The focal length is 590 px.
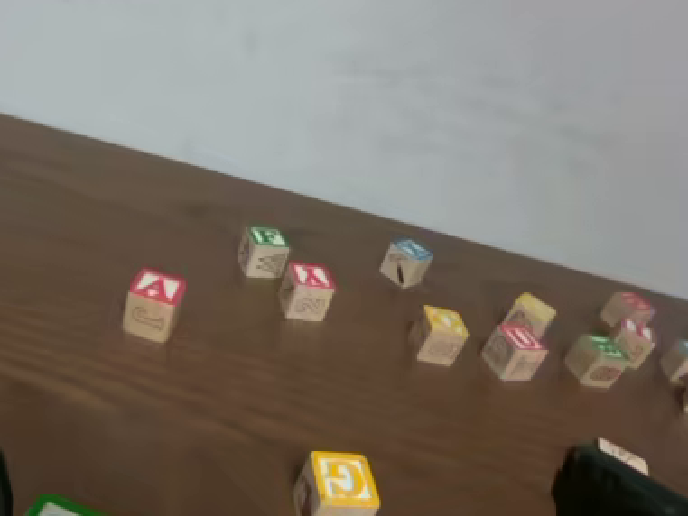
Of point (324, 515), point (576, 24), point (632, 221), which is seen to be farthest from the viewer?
point (632, 221)

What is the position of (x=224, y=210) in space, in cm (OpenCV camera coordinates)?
(-11.3, -4.5, 54.4)

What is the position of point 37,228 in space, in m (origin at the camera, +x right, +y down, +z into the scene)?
(-0.231, -0.023, 0.419)

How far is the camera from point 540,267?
0.682m

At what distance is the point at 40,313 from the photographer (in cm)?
34.4

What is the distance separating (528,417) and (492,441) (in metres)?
0.051

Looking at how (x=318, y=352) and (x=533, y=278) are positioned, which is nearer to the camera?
(x=318, y=352)

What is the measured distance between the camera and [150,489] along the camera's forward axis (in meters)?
0.270

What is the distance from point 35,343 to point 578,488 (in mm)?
316

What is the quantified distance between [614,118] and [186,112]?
0.431m

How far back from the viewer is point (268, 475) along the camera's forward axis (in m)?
0.303

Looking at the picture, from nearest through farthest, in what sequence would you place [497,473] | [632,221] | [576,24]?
[497,473] < [576,24] < [632,221]

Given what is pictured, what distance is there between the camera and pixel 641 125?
632 millimetres

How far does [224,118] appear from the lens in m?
0.584

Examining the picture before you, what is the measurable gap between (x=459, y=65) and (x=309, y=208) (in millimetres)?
200

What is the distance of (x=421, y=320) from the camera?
0.447 meters

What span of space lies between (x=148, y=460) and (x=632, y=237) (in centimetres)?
60.0

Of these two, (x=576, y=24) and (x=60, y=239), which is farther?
(x=576, y=24)

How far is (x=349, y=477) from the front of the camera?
28.2 centimetres

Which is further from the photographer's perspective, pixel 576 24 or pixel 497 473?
pixel 576 24

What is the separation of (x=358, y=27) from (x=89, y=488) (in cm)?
45.8

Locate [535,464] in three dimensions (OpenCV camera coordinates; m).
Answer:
(0.122, 0.133, 0.388)

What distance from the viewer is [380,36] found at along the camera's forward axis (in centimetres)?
56.4
